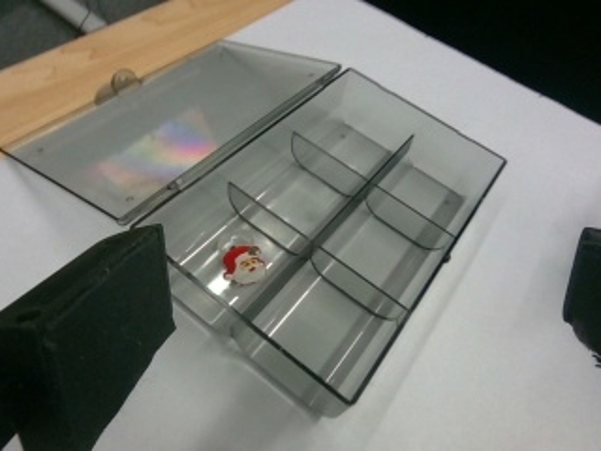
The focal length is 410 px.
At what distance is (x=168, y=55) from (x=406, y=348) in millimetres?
313

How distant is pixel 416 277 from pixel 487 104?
202mm

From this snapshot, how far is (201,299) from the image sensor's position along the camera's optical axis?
184 millimetres

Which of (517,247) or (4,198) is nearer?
(4,198)

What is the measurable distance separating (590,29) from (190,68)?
50.3cm

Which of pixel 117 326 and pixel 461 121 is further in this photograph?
pixel 461 121

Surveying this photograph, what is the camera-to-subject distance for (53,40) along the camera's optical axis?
1.329 metres

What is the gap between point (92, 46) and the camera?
35.5 centimetres

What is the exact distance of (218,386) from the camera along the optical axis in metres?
0.195

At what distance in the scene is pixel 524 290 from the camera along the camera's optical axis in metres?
0.247

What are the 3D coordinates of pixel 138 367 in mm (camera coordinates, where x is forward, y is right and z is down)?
(80, -31, 27)

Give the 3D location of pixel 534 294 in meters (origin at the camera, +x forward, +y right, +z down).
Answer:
(0.246, 0.148, 0.043)

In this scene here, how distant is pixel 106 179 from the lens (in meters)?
0.253

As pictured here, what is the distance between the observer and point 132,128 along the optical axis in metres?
0.279

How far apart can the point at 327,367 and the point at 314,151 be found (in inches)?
5.11

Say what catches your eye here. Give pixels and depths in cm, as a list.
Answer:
- small Santa charm (243, 264): 21.5 cm
- lid (164, 132): 28.2 cm

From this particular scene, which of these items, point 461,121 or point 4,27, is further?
point 4,27

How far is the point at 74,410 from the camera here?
64 mm
